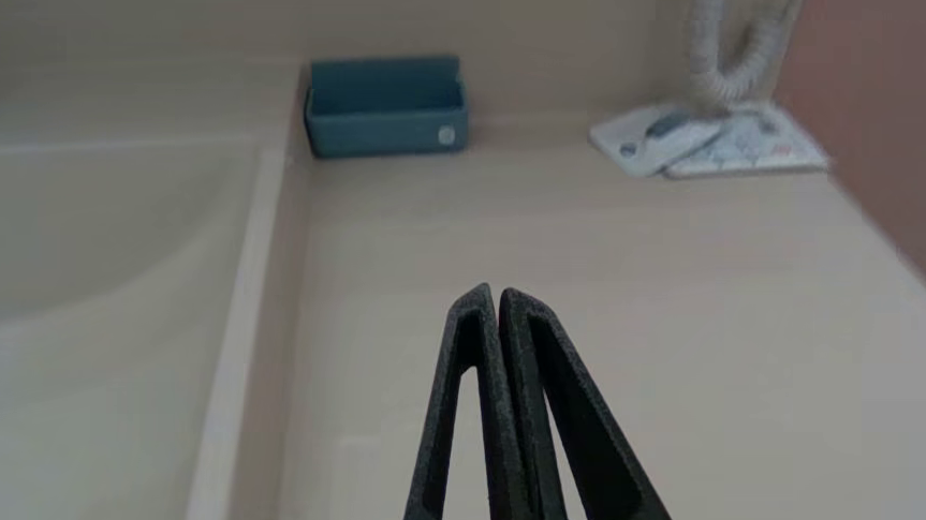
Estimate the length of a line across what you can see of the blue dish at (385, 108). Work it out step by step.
True span ≈ 7.4 cm
Edges: (383, 58), (388, 156)
Span in pixels = √((388 - 383)² + (156 - 58)²) = 98 px
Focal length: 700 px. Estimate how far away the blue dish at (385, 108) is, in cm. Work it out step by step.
Distance from the camera = focal length · true span / span in pixels = 700 · 7.4 / 98 = 52.9 cm
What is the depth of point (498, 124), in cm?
54.2
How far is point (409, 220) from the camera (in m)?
0.46
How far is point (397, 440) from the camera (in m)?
0.34
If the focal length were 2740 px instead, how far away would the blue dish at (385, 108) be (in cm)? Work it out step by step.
Distance from the camera = focal length · true span / span in pixels = 2740 · 7.4 / 98 = 206.9 cm
